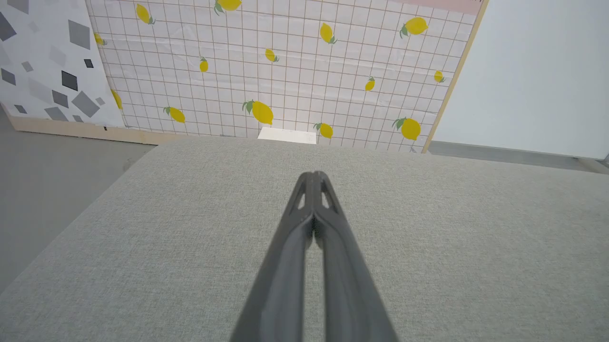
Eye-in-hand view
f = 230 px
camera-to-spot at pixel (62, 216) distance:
67.2 centimetres.
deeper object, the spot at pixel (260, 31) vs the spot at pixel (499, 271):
The spot at pixel (260, 31).
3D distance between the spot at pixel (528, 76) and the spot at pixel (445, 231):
113.6 centimetres.
